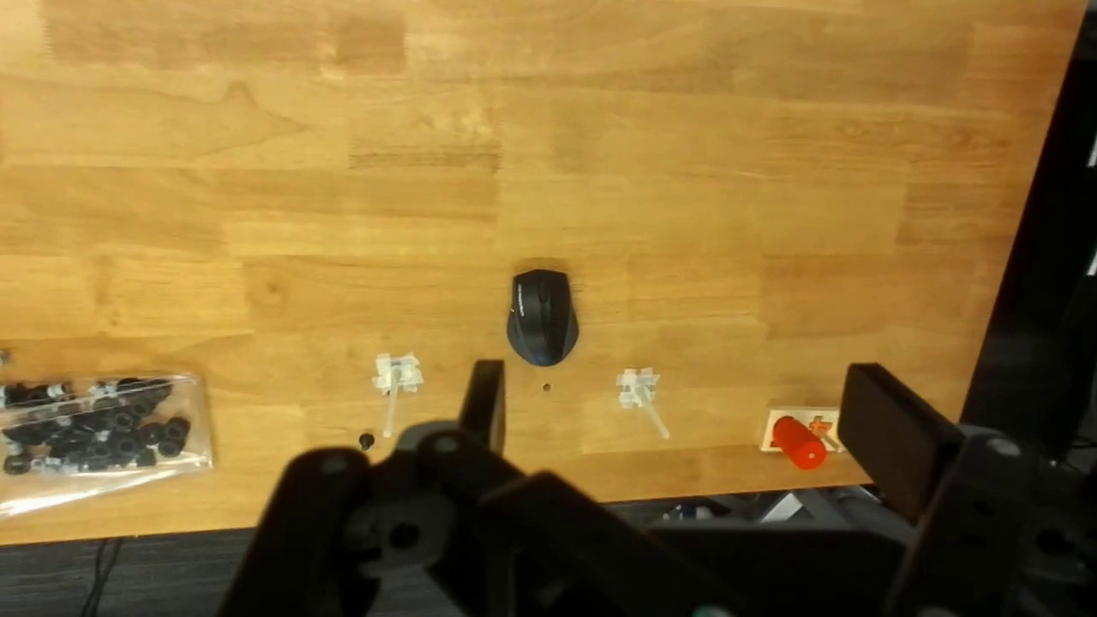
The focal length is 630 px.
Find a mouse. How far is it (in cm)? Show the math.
Location: (542, 324)
Opposite edges: (538, 365), (550, 271)
Apparent size = √((550 - 538)² + (365 - 271)²) = 95 px
Real size ≈ 9.3 cm
Depth = focal length · real size / apparent size = 630 · 9.3 / 95 = 61.7 cm
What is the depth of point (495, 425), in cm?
13.0
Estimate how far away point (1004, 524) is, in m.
0.09
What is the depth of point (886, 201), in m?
0.65
